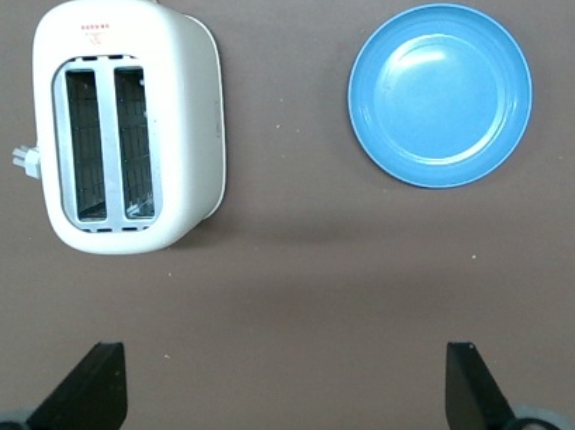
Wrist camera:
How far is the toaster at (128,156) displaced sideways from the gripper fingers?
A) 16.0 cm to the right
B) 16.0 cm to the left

B)

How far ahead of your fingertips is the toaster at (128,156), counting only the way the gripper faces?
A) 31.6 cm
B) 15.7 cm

A)

